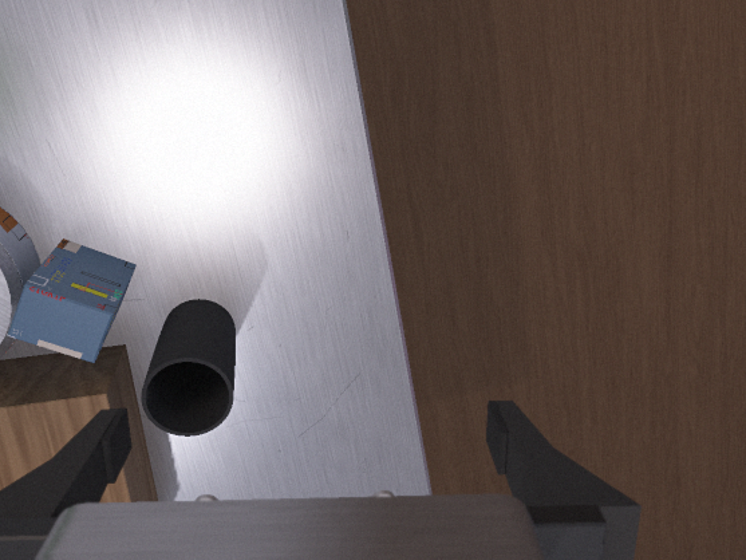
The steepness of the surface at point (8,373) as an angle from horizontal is 90 deg.
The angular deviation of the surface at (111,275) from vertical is 0 deg.
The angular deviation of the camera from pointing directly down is 24 deg.
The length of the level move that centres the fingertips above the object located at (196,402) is 6.7 centimeters.
